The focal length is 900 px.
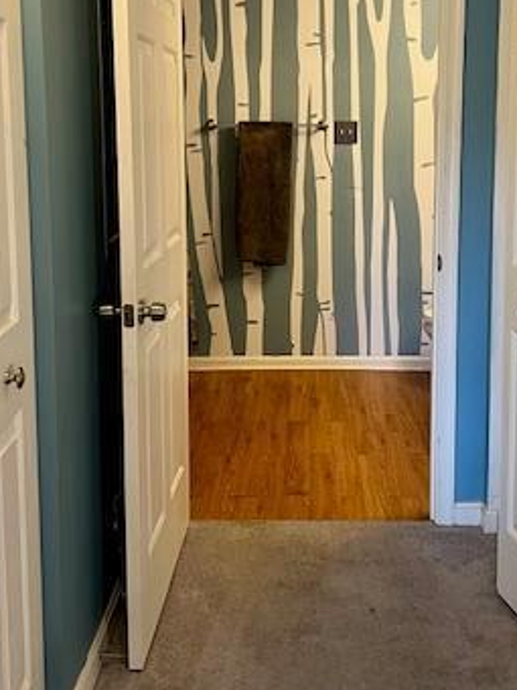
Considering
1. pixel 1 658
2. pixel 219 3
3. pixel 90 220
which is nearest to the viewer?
pixel 1 658

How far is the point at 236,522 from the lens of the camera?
3.29 metres

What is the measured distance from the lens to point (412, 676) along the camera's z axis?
7.85 feet

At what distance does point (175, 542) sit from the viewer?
2913 millimetres

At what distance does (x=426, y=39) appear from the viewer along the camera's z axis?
4694 millimetres

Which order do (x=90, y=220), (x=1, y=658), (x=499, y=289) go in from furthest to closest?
(x=499, y=289) → (x=90, y=220) → (x=1, y=658)

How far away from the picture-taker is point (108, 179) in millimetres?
2488

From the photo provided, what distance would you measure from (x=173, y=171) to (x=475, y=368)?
4.07ft

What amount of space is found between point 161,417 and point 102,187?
67 cm

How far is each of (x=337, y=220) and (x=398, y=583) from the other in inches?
102

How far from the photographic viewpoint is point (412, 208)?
195 inches

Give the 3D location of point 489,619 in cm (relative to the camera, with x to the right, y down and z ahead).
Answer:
(67, 78, 263)

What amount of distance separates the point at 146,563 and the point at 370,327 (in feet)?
9.56

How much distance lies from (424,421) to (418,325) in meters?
0.94

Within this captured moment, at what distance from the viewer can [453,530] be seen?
319 centimetres

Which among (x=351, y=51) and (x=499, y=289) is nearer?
(x=499, y=289)

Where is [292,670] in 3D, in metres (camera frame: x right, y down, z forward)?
(0.09, 0.84, 2.44)

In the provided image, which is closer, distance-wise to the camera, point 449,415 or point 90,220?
point 90,220

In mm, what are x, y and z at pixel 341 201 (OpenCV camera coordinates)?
(468, -805, 4970)

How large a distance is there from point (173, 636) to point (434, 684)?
2.39 ft

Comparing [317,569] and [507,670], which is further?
[317,569]

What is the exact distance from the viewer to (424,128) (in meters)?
4.84

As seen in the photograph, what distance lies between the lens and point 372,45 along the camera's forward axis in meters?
4.73
